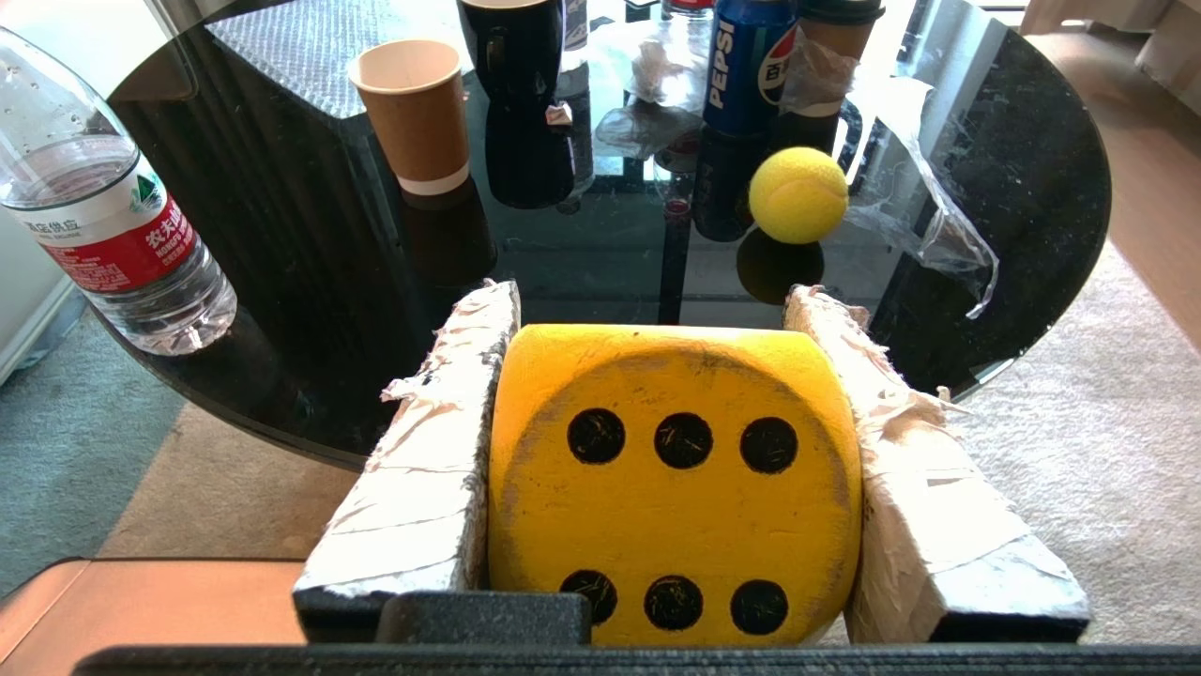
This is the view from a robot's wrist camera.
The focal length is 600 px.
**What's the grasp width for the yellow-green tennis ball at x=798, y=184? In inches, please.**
Roughly 2.5 inches.

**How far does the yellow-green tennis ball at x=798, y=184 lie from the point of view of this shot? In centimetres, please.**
Roughly 39.4 centimetres.

